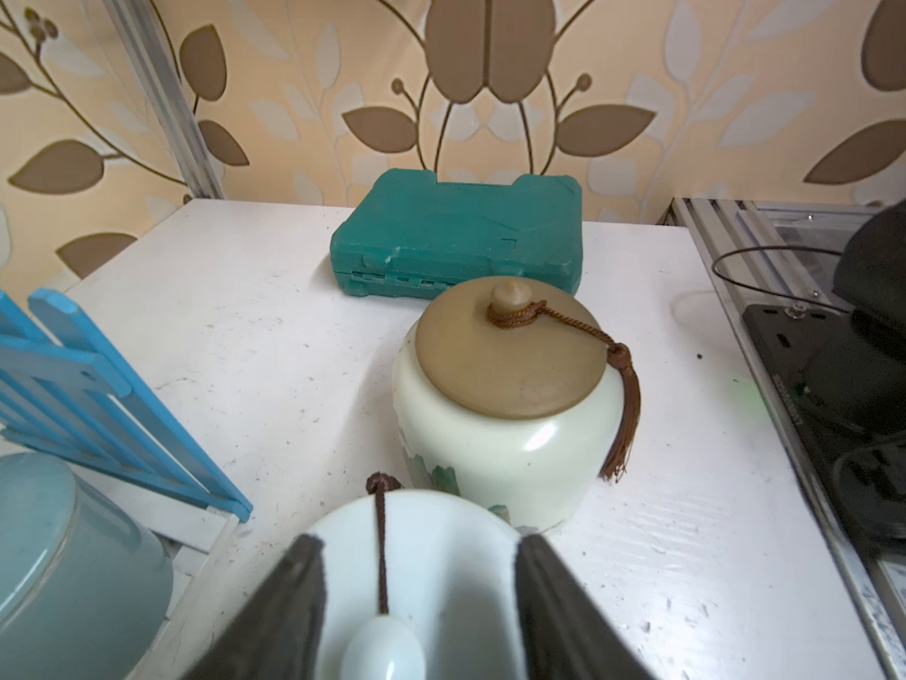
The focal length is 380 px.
the flat gold lid seen at (503, 369) len	9.3 cm
grip width for the flat gold lid seen at (503, 369)	6.3 cm
the flat gold lid seen at (503, 369) z distance from camera	17.7 cm
